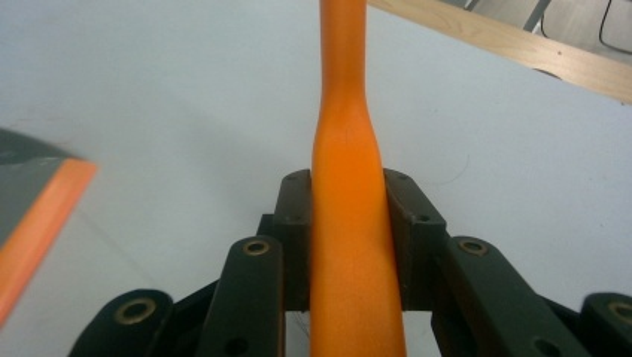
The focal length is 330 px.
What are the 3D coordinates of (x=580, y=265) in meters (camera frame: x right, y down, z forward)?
(0.139, 0.046, 0.169)

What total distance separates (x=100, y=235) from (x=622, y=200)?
0.299 metres

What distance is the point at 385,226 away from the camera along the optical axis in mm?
86

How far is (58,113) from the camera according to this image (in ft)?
0.720

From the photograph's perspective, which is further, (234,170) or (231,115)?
(231,115)

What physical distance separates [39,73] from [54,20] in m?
0.074

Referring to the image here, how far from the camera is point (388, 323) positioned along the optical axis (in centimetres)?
7.0

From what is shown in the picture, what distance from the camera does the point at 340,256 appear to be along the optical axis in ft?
0.261

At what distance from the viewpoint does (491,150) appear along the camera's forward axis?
214 mm

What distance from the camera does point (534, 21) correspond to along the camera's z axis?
4.734 feet

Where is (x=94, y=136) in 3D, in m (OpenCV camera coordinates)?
(-0.144, -0.027, 0.209)

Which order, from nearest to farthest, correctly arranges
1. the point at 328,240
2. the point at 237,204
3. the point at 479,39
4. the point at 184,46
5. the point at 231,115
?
the point at 328,240 < the point at 237,204 < the point at 231,115 < the point at 184,46 < the point at 479,39

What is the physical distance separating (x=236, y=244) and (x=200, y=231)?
111mm

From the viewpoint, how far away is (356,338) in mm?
68

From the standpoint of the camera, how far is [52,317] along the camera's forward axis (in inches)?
5.77

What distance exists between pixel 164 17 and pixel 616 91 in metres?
0.406

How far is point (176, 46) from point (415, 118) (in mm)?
201

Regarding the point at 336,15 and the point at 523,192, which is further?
the point at 523,192

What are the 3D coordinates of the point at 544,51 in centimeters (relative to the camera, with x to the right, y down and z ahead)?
(22.9, -12.7, 32.1)

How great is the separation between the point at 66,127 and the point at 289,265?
0.215 meters

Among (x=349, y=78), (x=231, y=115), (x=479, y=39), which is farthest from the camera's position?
(x=479, y=39)

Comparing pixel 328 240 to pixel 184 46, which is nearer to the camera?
pixel 328 240

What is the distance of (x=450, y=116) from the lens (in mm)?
231
